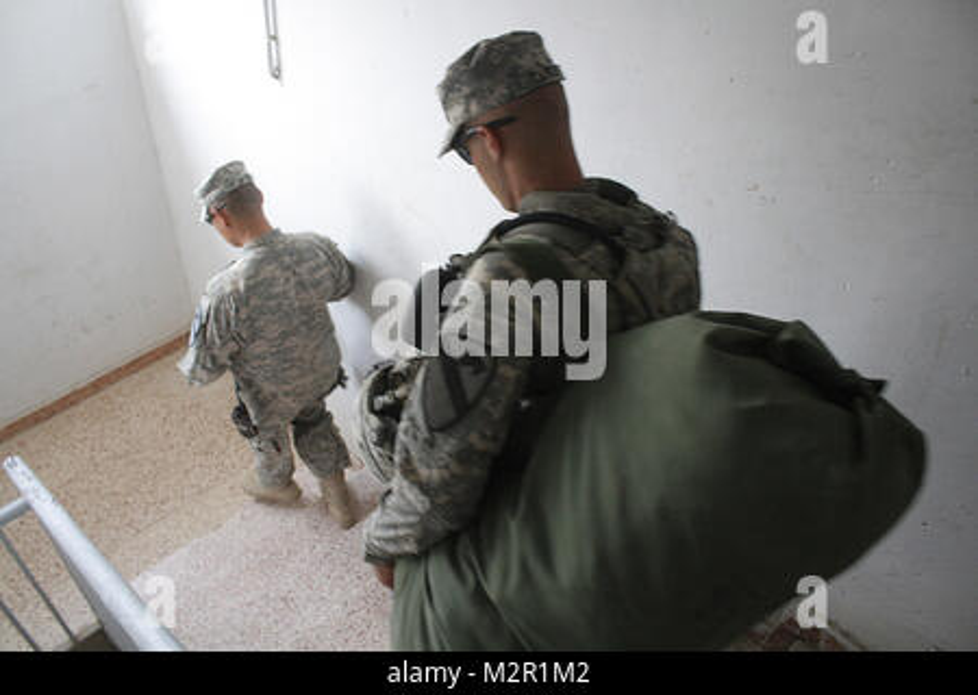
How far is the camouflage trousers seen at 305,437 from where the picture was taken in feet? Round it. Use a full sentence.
Along the camera's viewing axis, the camouflage trousers seen at 305,437 are 10 feet out.
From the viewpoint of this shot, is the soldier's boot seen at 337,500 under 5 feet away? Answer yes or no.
no
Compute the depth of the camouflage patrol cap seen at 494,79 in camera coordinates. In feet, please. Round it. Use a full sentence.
From where the picture was taken, the camouflage patrol cap seen at 494,79 is about 5 feet away.
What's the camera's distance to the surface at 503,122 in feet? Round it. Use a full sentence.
The surface at 503,122 sits 5 feet from the camera.
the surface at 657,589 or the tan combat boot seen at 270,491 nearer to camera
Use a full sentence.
When the surface at 657,589 and the tan combat boot seen at 270,491 are compared by distance to the camera, the closer is the surface at 657,589.
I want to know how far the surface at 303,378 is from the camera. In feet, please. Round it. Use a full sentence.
The distance between the camera and the surface at 303,378 comes out to 9 feet.
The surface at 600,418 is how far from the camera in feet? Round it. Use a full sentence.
From the lens, the surface at 600,418 is about 4 feet away.
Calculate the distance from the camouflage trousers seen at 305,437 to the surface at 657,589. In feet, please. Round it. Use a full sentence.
The estimated distance from the surface at 657,589 to the camouflage trousers seen at 305,437 is 7 feet.
